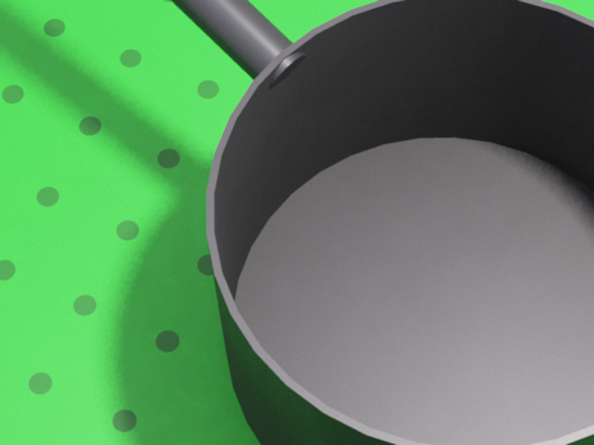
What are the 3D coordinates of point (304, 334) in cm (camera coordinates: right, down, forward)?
(0.3, 4.8, 79.3)

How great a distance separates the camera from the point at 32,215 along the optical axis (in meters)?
0.82

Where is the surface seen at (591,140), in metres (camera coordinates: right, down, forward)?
(0.127, -0.036, 0.795)

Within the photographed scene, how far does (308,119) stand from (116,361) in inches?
5.25

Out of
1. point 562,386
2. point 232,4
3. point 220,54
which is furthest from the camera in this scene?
point 220,54

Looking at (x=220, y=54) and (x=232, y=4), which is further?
(x=220, y=54)

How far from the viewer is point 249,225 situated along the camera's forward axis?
0.79 meters

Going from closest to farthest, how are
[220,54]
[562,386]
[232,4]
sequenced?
[232,4]
[562,386]
[220,54]

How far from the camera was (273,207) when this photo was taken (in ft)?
2.67

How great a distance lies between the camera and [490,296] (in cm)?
80.1

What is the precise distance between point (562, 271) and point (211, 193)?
186 millimetres

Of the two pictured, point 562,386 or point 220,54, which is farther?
point 220,54

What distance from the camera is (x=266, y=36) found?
729mm

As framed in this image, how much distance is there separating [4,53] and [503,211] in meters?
0.25

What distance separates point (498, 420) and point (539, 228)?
94mm

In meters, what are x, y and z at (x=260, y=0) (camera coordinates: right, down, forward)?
(-0.018, -0.106, 0.877)

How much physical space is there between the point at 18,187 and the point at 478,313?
0.21 meters

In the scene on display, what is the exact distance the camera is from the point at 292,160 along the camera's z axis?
80.0 cm

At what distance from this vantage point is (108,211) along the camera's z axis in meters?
0.82

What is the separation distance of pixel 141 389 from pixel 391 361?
0.11 m

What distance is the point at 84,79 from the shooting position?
2.811 ft

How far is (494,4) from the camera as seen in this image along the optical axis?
29.28 inches
